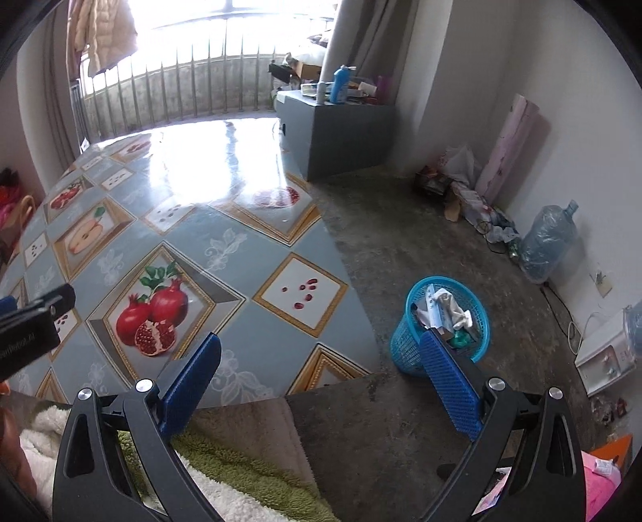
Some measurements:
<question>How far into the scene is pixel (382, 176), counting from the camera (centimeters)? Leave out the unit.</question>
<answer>132.4</answer>
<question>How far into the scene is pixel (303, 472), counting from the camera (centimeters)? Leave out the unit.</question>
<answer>19.1</answer>
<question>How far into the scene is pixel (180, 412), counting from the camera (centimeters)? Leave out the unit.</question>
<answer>6.6</answer>
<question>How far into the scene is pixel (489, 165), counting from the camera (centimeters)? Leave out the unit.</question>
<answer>110.9</answer>
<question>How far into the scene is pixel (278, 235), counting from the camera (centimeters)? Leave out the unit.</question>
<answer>26.6</answer>
